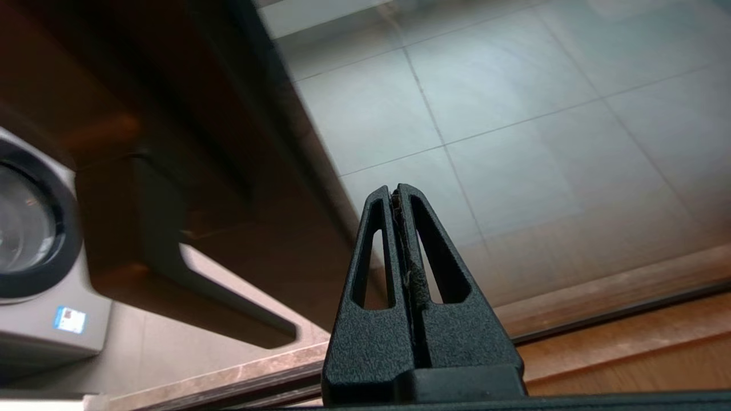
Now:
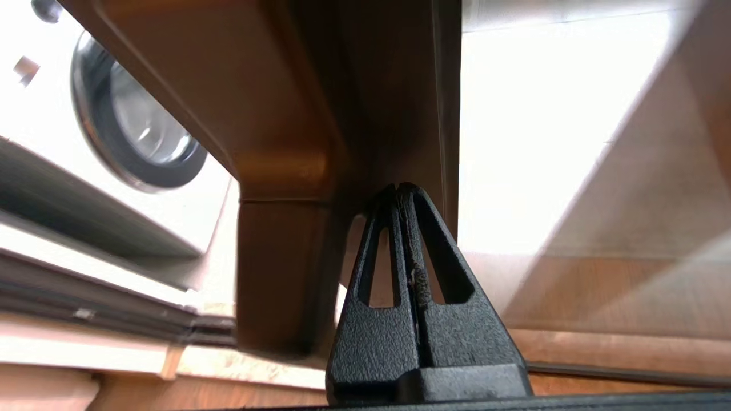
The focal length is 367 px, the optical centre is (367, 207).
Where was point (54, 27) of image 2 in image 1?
out of view
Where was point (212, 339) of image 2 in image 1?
out of view
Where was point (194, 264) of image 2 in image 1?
[91, 366]
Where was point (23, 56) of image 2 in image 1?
out of view
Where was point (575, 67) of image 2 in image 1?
[408, 79]
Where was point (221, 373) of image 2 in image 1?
out of view
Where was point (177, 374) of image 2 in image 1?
out of view
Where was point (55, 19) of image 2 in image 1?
out of view
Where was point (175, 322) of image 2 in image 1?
out of view
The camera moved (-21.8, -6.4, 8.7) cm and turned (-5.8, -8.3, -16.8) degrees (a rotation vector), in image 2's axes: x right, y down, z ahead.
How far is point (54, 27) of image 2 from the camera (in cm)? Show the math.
In image 1: out of view, so can't triangulate
Depth ≈ 75.0 cm
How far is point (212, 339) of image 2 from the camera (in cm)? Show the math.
In image 1: out of view, so can't triangulate
Depth ≈ 119.2 cm
